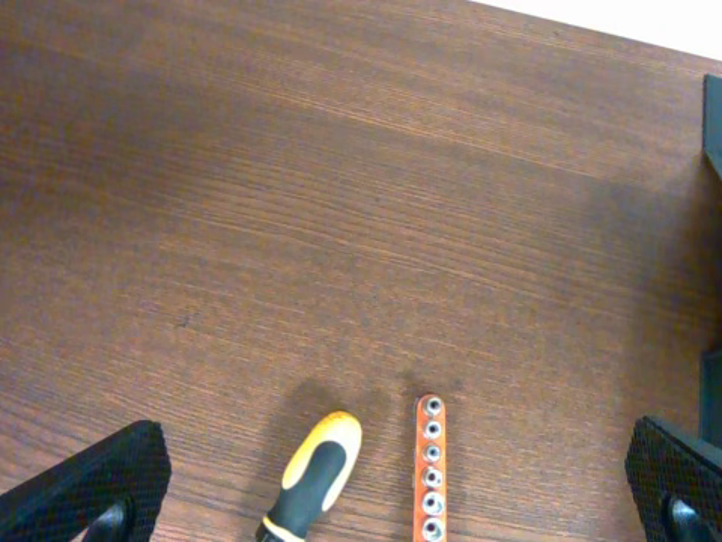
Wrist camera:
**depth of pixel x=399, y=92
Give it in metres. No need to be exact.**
0.37m.

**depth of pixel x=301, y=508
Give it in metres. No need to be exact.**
0.24m.

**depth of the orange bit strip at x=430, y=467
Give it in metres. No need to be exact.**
0.26m.

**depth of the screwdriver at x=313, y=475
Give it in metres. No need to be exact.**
0.25m.

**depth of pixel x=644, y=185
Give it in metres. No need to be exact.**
0.35m.

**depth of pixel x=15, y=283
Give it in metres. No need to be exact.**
0.31m.

